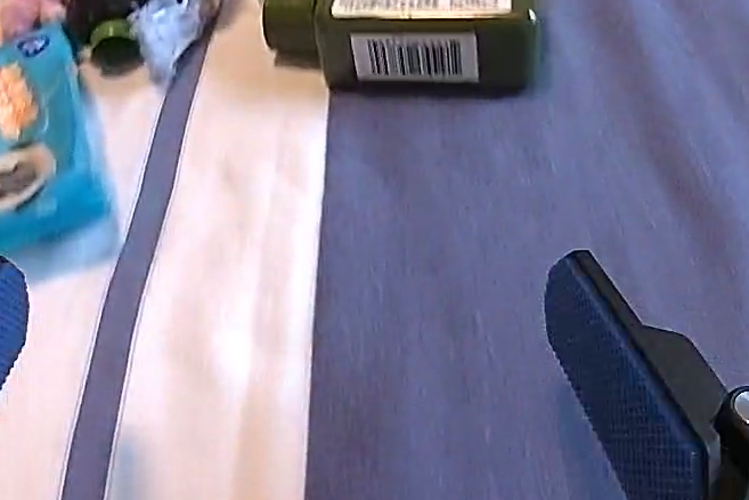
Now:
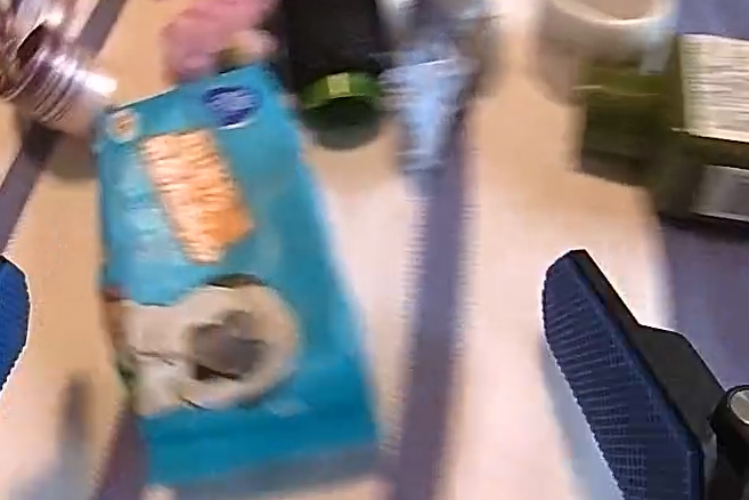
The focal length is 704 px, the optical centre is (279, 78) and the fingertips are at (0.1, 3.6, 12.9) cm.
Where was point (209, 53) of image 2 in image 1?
[25, 20]
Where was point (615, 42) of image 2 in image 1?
out of view
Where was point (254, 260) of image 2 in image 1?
[36, 132]
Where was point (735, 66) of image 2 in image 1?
out of view
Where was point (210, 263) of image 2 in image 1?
[11, 137]
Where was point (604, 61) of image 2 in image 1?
out of view
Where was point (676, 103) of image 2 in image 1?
out of view
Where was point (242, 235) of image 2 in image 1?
[31, 120]
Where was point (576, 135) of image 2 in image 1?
[266, 38]
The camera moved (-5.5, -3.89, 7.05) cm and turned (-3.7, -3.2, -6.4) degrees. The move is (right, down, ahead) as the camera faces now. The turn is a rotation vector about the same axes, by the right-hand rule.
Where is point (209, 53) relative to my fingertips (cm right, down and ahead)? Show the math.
In image 1: (25, 20)
Lens distortion: too large to triangulate
Estimated depth ≈ 16.7 cm
Right of the camera = (x - centre x) * depth / focal length = (209 - 279) * 16.7 / 704 = -1.7 cm
Down from the camera = (y - centre y) * depth / focal length = (53 - 78) * 16.7 / 704 = -0.6 cm
From the fingertips = (right, down, depth) - fingertips = (-1.7, -0.6, 16.7) - (0.1, 3.6, 12.9) = (-1.8, -4.2, 3.8) cm
Would the fingertips close on that exact spot? no
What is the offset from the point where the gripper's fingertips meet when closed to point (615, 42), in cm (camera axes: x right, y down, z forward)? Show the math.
In image 1: out of view, so can't triangulate
Estimated depth ≈ 14.8 cm
Right of the camera ≈ 7.7 cm
Down from the camera ≈ -0.8 cm
From the fingertips = (right, down, depth) - fingertips = (7.7, -0.8, 14.8) - (0.1, 3.6, 12.9) = (7.6, -4.4, 1.9) cm
Would the fingertips close on that exact spot? no
